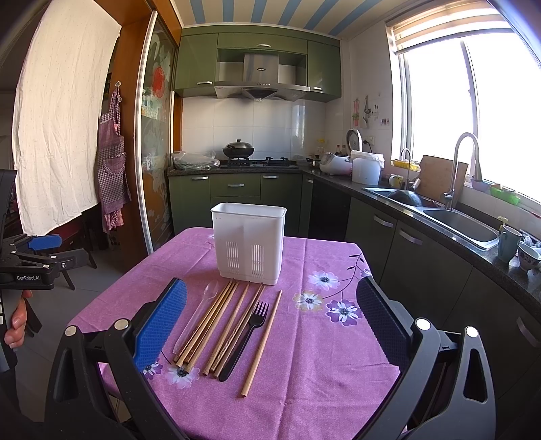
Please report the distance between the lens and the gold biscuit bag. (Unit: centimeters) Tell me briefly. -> I can't see the gold biscuit bag here.
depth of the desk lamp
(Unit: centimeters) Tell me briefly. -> There isn't a desk lamp in this view.
Could you tell me how far apart point (185, 370) and point (210, 173) really are? (Unit: centimeters) Answer in a sentence. -> In the real scene, point (185, 370) and point (210, 173) are separated by 174.8 centimetres, point to point.
Point (303, 341) — depth? (Unit: centimeters) Tell me briefly. -> The distance between the lens and point (303, 341) is 28.9 centimetres.
Where in the image do you see a black plastic fork, and how far from the camera (in centimeters)? -> (249, 333), 30.0 centimetres
does the white slotted utensil holder sit further than 64 centimetres away from the lens -> no
Give the 3D distance separating the pink flowered cloth near (321, 355) and point (376, 103). (Unit: centimeters) Answer in a sentence. -> The distance of the pink flowered cloth near (321, 355) from point (376, 103) is about 193.3 centimetres.
I want to know how far the wok is from the camera. (Unit: centimeters) Tell me briefly. -> The depth of the wok is 190.8 centimetres.
